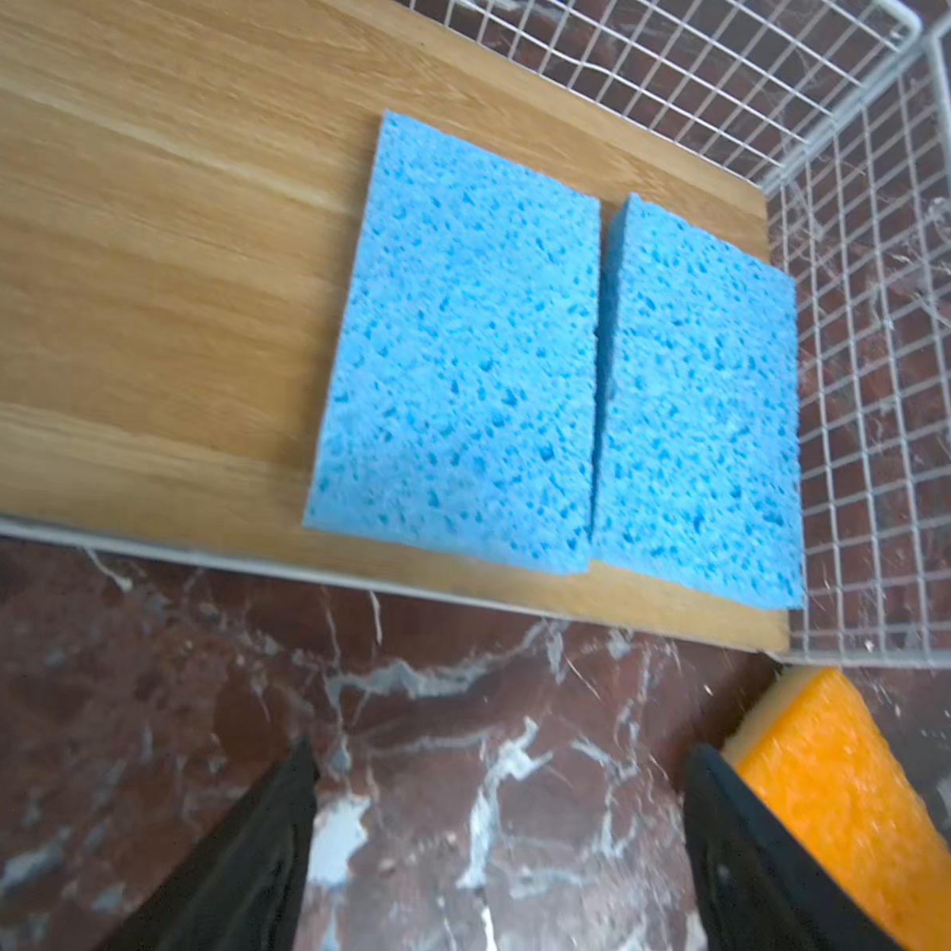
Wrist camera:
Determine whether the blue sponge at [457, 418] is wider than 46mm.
yep
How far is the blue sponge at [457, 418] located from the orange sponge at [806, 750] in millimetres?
147mm
